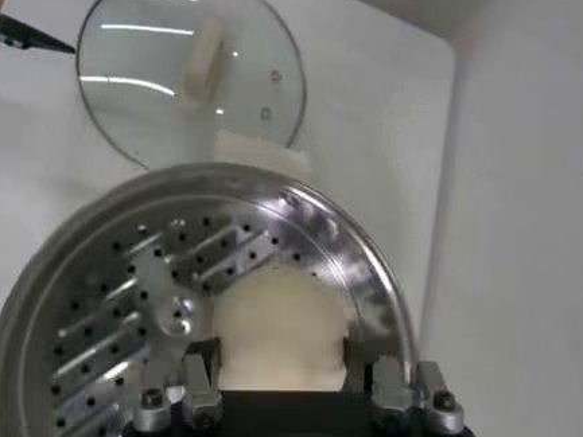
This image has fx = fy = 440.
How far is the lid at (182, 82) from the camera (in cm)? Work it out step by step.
Physical size ≈ 27.5 cm
Endpoints: (80, 82), (303, 82)
Size in the image = 303 - 80 = 223 px
Depth = focal length × physical size / size in the image = 440 × 27.5 / 223 = 54.3 cm
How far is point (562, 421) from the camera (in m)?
0.390
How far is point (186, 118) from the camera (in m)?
0.530
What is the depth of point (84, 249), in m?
0.343
